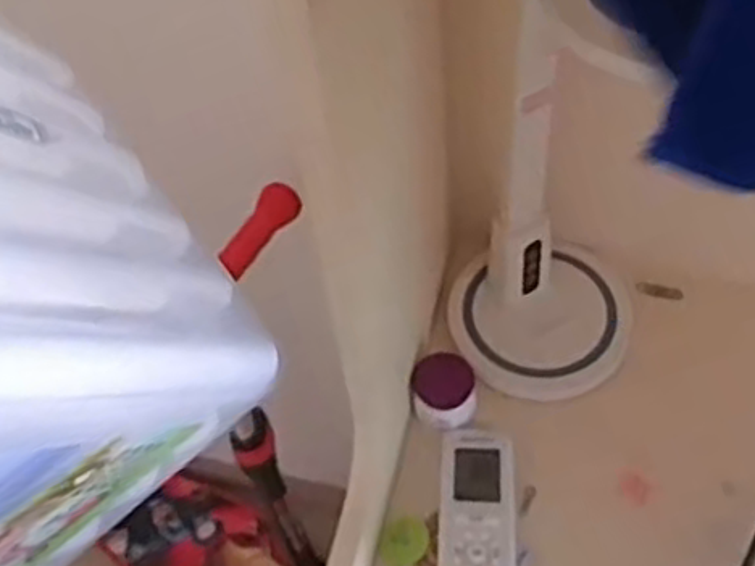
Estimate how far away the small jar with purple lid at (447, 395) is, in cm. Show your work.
Endpoints: (443, 351), (443, 431)
Actual size ≈ 6.1 cm
Apparent size = 431 − 351 = 80 px
Focal length ≈ 970 px
Depth = focal length × actual size ÷ apparent size = 970 × 6.1 ÷ 80 = 74.0 cm
